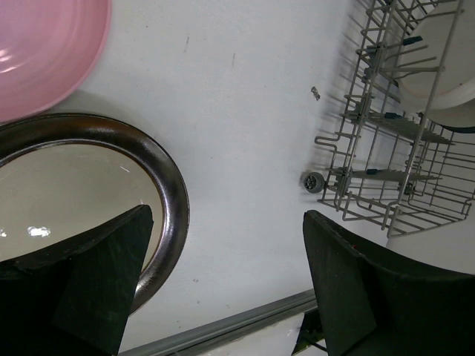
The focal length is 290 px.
Q: Is 43 centimetres more than the distance from the fingertips to the pink plate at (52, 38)?
A: Yes
Q: Would you say the small wheel at (314, 181) is left or right of the gripper?
A: Right
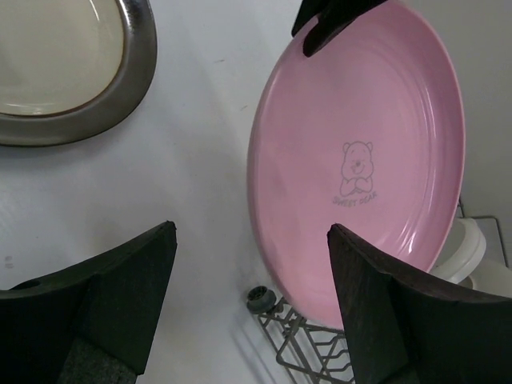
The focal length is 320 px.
Q: Is 70 centimetres more than the distance from the fingertips to the dish rack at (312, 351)?
A: Yes
Q: Would you say the pink plate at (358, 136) is left or right of the gripper?
A: Right
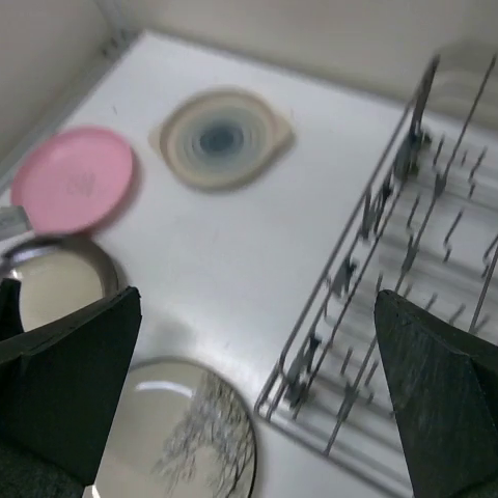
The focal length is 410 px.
Q: Is 50 centimetres more than the distance from the fingertips to the grey branch-drawn plate at (183, 438)?
A: Yes
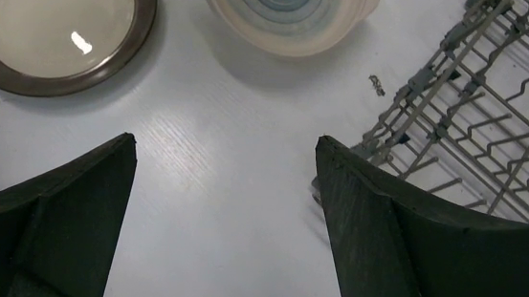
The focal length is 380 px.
Q: Is 70 centimetres more than the distance from the fingertips to the dish rack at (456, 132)?
A: Yes
